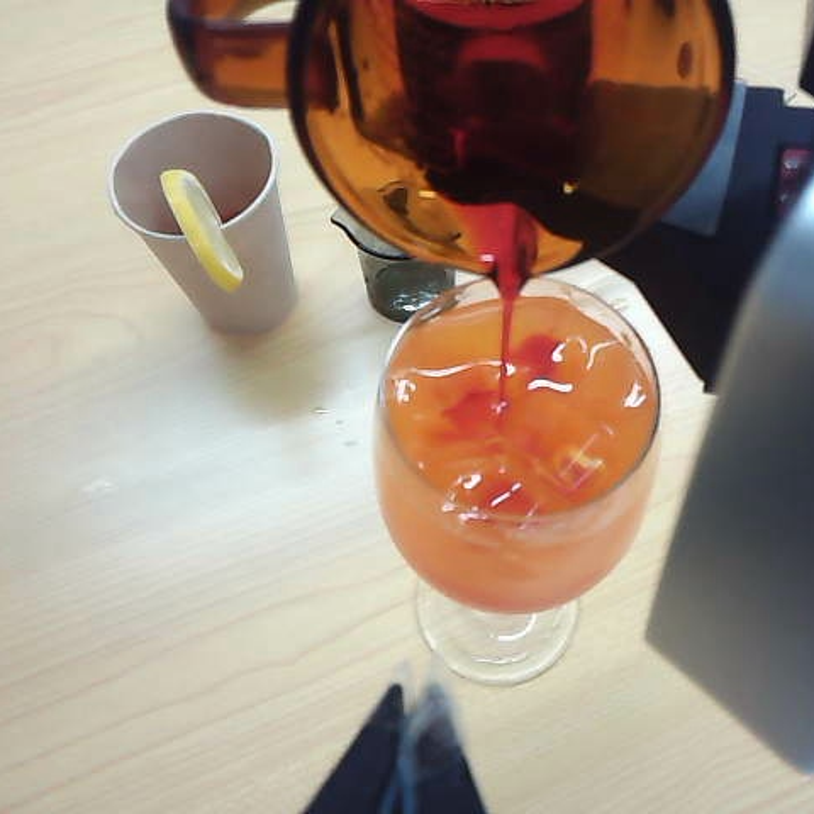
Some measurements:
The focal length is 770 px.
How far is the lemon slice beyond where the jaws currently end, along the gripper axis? 0.237 meters
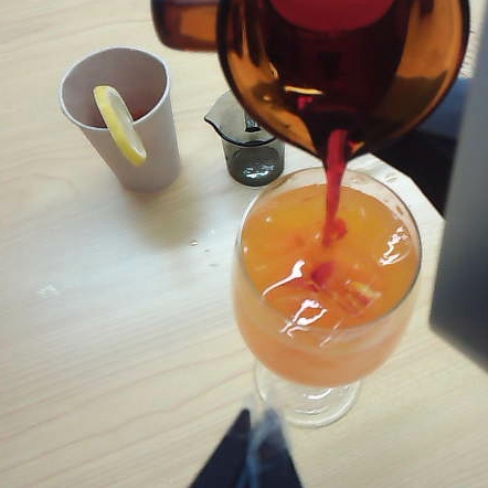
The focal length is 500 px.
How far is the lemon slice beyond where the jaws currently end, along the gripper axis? 0.232 meters
